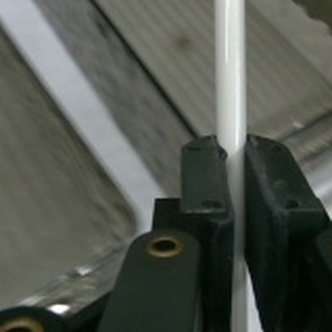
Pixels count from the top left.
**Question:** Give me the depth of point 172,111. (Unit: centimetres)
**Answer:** Approximately 19.8 centimeters.

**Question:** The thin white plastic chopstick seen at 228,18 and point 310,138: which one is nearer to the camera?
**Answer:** The thin white plastic chopstick seen at 228,18 sits closer.

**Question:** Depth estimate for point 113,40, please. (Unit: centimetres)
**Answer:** Point 113,40 sits about 22.5 centimeters away.

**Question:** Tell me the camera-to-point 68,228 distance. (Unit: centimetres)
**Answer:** Roughly 24.4 centimeters from the viewpoint.

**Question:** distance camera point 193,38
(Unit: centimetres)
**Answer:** Estimated at 32.6 centimeters.

